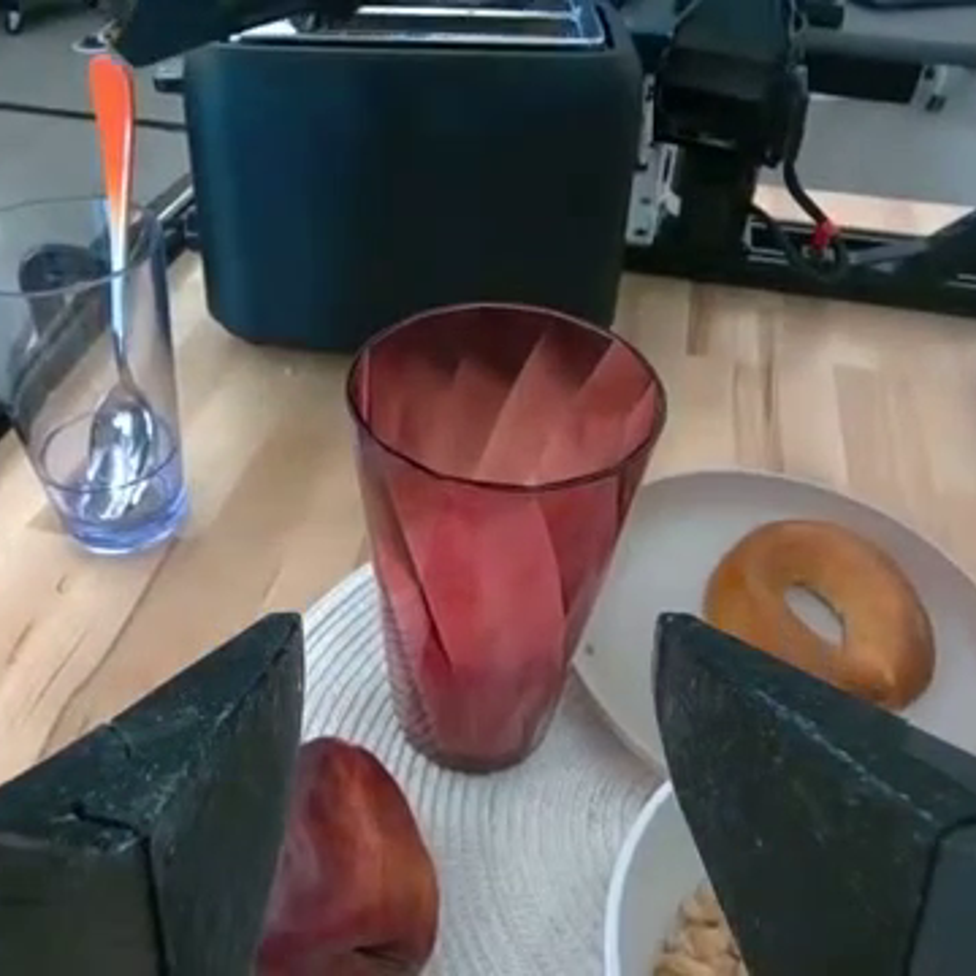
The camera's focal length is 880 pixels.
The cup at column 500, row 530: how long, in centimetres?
14.5 centimetres.
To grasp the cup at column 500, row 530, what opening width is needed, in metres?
0.077 metres.
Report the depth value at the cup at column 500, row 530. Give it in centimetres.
23.1 centimetres.
